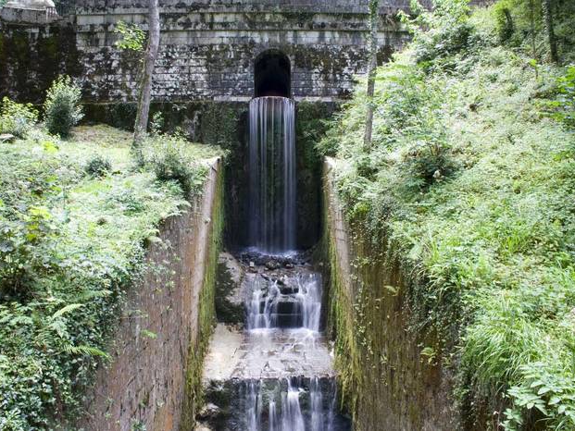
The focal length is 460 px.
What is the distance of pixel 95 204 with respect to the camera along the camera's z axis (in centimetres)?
583

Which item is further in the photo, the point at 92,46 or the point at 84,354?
the point at 92,46

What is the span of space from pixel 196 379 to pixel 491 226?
5.70 m

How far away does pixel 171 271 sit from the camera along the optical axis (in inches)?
255

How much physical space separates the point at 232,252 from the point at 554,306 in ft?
33.1

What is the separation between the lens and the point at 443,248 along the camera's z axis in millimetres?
4413

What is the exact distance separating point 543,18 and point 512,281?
7889mm

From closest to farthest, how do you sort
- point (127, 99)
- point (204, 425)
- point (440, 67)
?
point (204, 425), point (440, 67), point (127, 99)

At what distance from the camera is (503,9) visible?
10.3 m

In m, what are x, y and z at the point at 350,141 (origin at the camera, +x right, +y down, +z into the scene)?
(1.44, -1.71, 10.52)

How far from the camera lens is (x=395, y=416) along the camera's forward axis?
5.35 m

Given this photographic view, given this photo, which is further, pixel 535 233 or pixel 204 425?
pixel 204 425

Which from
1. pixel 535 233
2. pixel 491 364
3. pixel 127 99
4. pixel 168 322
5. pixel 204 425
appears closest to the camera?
pixel 491 364

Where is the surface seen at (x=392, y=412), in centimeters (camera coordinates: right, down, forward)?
(126, 236, 551)

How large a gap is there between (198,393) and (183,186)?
11.9ft

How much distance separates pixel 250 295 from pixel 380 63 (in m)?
8.41

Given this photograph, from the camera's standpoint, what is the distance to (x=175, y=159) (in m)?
7.49

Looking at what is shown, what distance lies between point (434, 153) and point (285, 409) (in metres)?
4.99

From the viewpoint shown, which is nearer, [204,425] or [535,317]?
[535,317]

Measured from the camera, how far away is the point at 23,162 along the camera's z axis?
22.1 feet

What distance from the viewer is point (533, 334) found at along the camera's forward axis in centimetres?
301

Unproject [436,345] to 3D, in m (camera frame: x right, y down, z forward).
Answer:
(1.33, 1.16, 4.11)

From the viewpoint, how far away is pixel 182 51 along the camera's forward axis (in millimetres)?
14103
